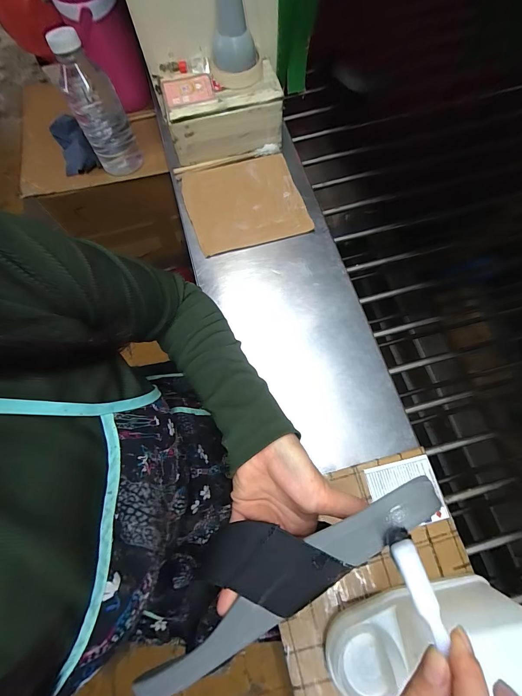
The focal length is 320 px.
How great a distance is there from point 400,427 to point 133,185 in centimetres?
72.1

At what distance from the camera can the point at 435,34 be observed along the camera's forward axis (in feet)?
2.33

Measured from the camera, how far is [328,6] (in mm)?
721

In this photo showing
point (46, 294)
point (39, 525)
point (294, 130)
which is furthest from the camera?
point (294, 130)

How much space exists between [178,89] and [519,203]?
79.3 cm

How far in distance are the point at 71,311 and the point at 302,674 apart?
0.44 m

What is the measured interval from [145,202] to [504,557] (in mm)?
1081

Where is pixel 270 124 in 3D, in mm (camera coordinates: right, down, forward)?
(16, -382, 540)

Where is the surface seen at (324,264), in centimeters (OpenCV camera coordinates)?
(10.2, -13.5, 50.9)

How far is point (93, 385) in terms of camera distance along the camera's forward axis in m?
0.22

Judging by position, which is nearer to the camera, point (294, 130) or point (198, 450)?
point (198, 450)

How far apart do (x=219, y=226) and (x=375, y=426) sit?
395mm

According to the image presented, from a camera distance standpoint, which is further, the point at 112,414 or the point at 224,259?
the point at 224,259

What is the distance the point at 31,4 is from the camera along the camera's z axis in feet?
2.05

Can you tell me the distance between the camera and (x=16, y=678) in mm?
158

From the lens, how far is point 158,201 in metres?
0.75

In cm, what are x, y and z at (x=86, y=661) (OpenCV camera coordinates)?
(-11.1, 19.9, 20.1)

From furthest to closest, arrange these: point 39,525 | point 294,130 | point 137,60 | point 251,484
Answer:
point 294,130
point 137,60
point 251,484
point 39,525

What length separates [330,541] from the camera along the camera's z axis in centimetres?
21.0

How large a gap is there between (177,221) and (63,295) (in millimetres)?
696

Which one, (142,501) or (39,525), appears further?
(142,501)

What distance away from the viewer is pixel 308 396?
0.45m

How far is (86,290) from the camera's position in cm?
22.6
